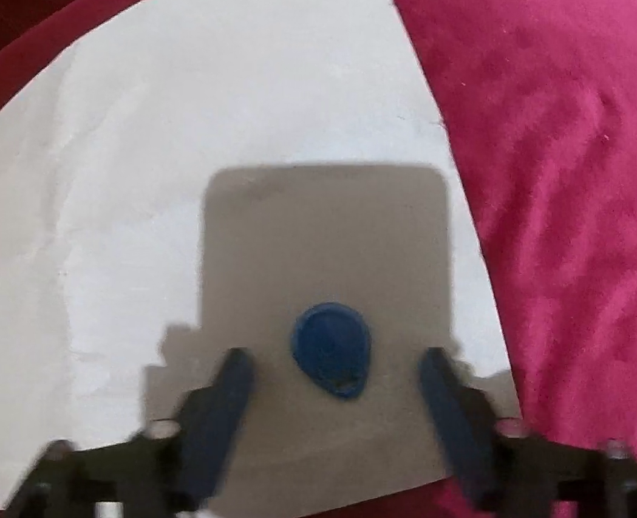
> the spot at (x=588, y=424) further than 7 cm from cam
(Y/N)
Y.
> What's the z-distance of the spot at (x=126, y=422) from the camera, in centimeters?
Approximately 12 cm.
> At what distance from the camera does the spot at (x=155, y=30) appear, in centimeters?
Roughly 16 cm from the viewpoint.
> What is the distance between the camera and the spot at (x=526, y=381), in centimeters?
Roughly 12 cm from the viewpoint.
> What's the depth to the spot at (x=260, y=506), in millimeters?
Around 111 mm.
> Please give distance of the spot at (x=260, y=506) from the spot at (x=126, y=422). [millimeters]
Around 59 mm, point to point.
